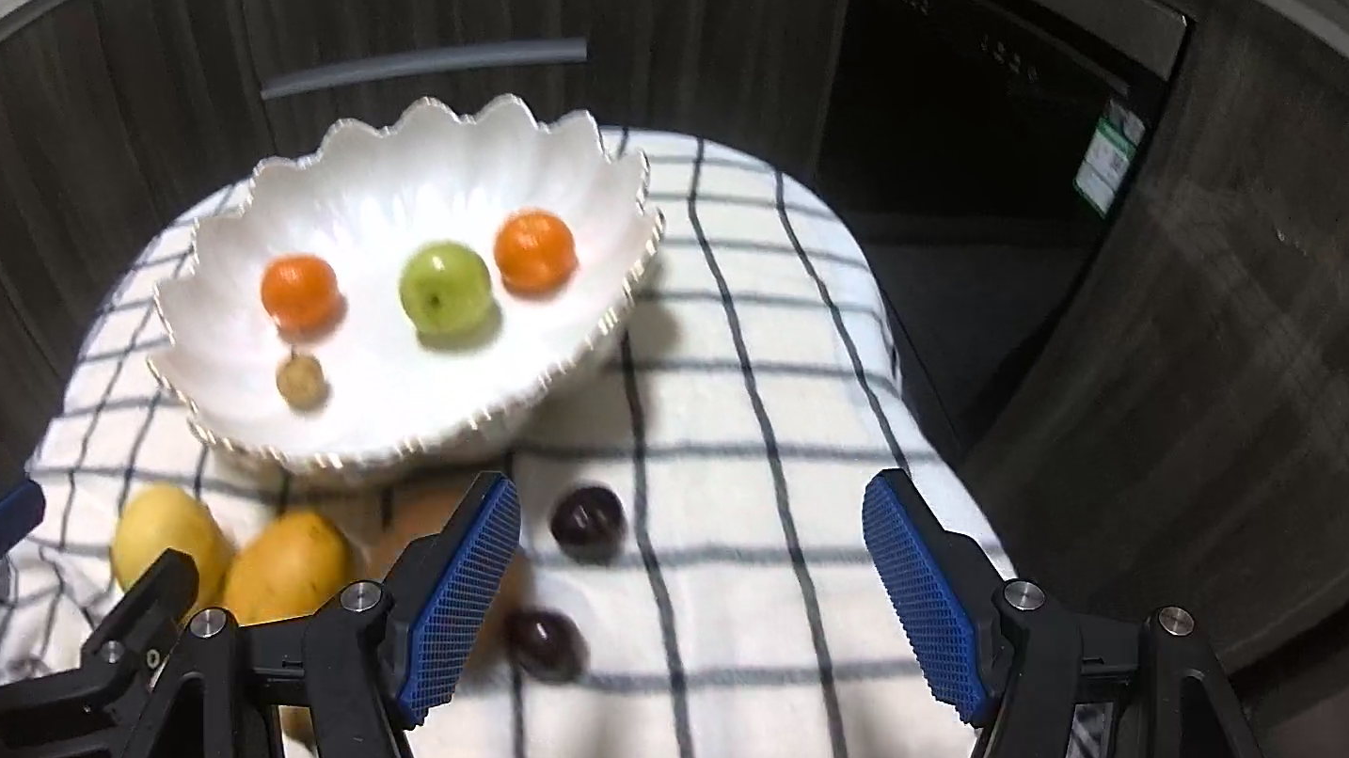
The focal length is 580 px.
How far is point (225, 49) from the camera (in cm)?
66.6
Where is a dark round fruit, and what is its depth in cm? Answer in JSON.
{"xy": [589, 518], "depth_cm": 21.3}
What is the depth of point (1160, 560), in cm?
30.1
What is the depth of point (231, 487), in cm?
21.7
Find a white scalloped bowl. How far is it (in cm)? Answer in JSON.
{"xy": [375, 195], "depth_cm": 35.1}
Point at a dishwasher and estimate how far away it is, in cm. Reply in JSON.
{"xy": [1002, 81], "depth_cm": 47.3}
